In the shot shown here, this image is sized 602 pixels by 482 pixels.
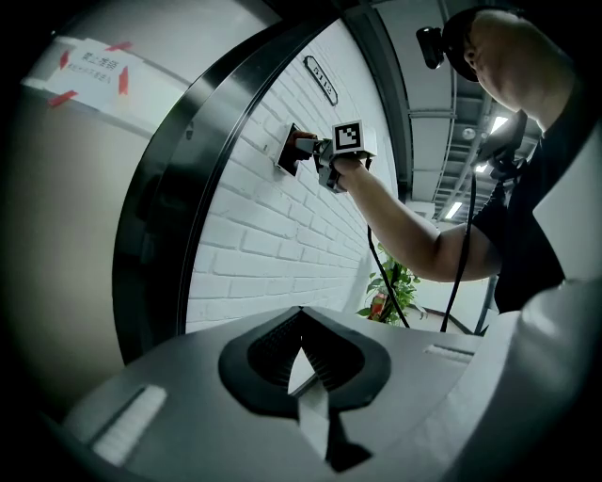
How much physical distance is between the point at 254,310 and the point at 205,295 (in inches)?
6.61

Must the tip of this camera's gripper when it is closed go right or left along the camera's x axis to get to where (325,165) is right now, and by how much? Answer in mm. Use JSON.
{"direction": "right", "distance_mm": 46}

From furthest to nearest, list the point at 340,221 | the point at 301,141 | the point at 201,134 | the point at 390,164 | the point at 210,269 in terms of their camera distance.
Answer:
the point at 390,164 → the point at 340,221 → the point at 301,141 → the point at 210,269 → the point at 201,134

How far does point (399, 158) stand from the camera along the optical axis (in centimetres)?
239.7

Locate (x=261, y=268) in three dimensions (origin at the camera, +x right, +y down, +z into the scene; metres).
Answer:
(-0.116, 0.085, 0.400)

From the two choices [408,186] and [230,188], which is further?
[408,186]

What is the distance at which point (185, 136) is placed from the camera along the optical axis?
166 mm

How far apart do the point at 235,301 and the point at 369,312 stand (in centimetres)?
134.6

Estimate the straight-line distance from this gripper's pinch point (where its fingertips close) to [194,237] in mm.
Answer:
247

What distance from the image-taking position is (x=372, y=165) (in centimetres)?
110.6

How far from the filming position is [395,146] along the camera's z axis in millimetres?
2136

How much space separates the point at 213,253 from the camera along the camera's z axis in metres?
0.284

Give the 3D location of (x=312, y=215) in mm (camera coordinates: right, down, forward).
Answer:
(43, -95, 543)

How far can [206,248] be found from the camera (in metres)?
0.271

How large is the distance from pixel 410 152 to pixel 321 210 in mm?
2861

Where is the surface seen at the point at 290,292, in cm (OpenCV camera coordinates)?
(-4.4, 20.1, 52.1)

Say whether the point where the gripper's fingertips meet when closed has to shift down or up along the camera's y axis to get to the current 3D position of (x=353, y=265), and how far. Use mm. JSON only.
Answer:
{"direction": "down", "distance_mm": 151}

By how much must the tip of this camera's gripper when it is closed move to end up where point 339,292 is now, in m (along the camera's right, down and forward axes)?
(0.252, 0.313, 0.826)

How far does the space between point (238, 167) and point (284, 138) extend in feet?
0.533

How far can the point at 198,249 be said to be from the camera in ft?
0.843

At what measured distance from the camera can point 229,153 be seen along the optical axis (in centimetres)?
25.8

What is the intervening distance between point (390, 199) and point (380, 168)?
1491mm

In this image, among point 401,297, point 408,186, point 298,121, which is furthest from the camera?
point 408,186

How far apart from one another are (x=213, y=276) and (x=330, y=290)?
0.675 m

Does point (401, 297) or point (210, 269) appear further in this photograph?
point (401, 297)

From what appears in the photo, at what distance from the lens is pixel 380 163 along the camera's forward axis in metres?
1.366

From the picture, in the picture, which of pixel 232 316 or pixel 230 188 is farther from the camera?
pixel 232 316
